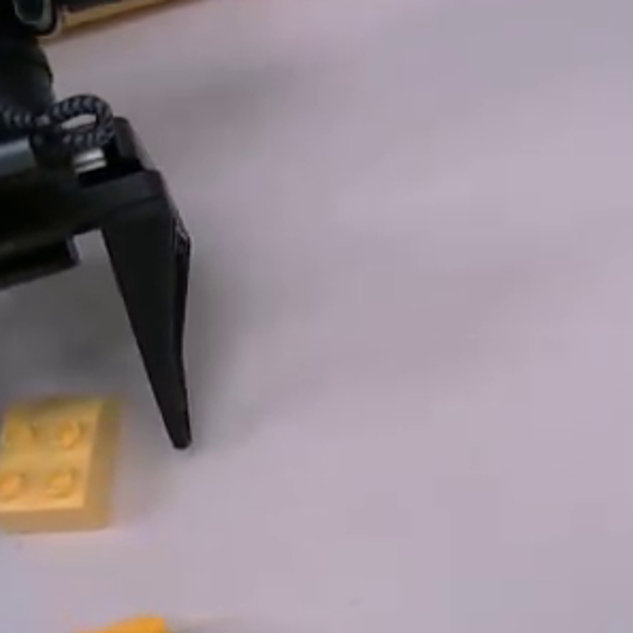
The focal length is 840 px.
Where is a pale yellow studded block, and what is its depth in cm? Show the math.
Location: (58, 444)
Edges: (44, 531), (60, 400)
Size in the image = √((60 − 44)² + (531 − 400)²) = 132 px
Real size ≈ 4.2 cm
Distance = focal length × real size ÷ size in the image = 840 × 4.2 ÷ 132 = 26.7 cm
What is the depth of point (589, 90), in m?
0.36
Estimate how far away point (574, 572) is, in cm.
25.0
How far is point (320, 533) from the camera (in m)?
0.26
